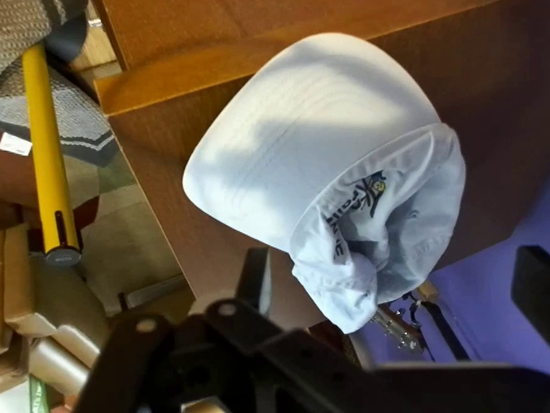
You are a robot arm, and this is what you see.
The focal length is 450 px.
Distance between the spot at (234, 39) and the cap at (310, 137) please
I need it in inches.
Straight-line distance, the spot at (234, 39) to the cap at (310, 137): 3.1 inches.
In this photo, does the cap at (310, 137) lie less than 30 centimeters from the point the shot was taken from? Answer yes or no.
Yes
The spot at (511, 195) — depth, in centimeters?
The spot at (511, 195) lies at roughly 48.9 centimeters from the camera.
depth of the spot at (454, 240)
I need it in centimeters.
In camera coordinates, the spot at (454, 240) has a depth of 52.6 centimeters.
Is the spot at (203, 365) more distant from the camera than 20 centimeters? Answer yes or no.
No
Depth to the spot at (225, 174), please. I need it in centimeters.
Measured from the camera, the spot at (225, 174) is 25.6 centimeters away.
